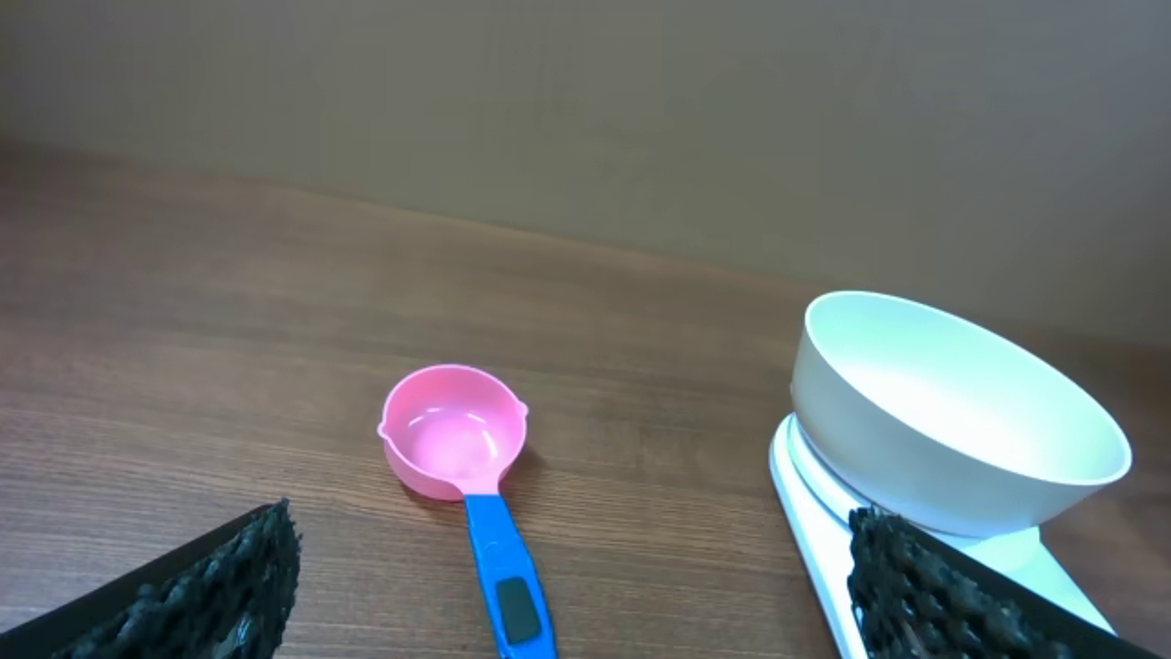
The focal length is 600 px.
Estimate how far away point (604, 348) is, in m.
0.461
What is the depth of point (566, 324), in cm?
47.8
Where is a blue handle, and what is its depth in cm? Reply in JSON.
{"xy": [518, 612], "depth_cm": 24.8}
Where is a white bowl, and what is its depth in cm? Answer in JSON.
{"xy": [934, 381], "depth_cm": 39.3}
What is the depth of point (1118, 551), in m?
0.385
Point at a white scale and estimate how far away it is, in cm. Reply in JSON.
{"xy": [818, 500], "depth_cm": 32.8}
